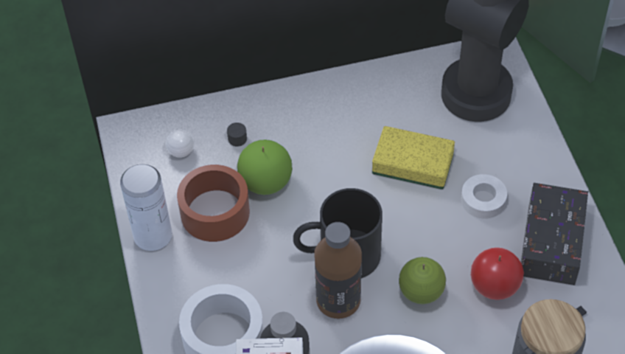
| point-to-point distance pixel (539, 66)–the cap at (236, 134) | 1.45 meters |
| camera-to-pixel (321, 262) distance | 1.54 meters |
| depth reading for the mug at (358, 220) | 1.68 meters |
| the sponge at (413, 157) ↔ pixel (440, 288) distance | 0.22 meters |
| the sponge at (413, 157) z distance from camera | 1.74 meters |
